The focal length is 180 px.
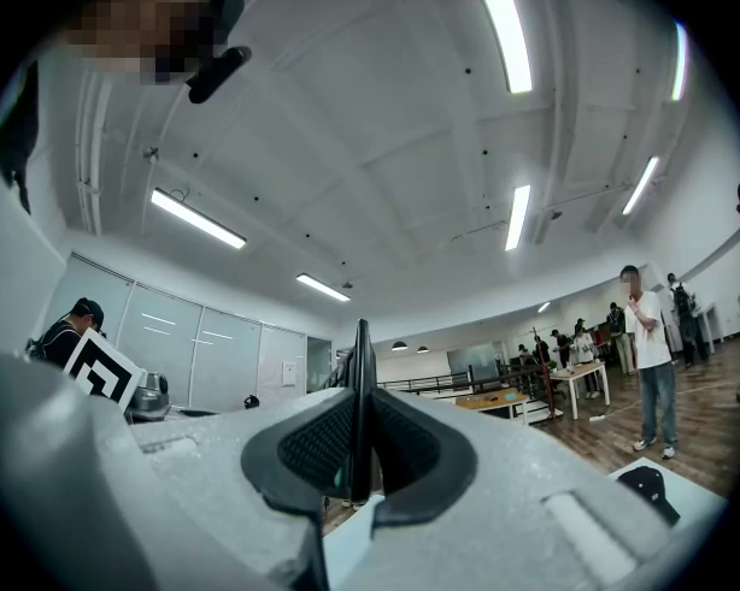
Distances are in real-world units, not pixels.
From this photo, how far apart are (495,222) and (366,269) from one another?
2.750 metres

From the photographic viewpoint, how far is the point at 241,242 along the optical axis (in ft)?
6.067

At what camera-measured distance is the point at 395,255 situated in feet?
12.094

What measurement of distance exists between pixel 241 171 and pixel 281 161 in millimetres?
571

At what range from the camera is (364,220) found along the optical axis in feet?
9.449

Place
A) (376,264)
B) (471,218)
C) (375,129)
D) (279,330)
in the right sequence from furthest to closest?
(376,264) > (279,330) > (471,218) > (375,129)

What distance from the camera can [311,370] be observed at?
3687 mm

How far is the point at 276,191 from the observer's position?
2.207 m

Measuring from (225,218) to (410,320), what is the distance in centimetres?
402.7

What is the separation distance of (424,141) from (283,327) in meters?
3.803

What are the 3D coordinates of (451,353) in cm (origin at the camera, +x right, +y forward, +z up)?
(330.3, 683.3, -233.5)

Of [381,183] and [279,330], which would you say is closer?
[381,183]

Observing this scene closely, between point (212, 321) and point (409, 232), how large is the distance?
11.806 ft

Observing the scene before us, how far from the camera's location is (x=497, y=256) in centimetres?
348.5

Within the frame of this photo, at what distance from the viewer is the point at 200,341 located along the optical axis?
2.008m

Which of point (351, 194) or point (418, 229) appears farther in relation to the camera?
point (418, 229)

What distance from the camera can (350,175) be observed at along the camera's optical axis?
216.0 cm

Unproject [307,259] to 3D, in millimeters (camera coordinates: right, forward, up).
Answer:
(-1208, 3397, 709)

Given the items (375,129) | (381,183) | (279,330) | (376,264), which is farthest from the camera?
(376,264)

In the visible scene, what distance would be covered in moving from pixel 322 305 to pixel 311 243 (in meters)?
1.811

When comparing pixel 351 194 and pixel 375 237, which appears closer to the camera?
pixel 351 194

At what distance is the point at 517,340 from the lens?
556.4 cm

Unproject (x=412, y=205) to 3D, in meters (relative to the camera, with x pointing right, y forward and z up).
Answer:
(0.673, 2.650, 1.418)
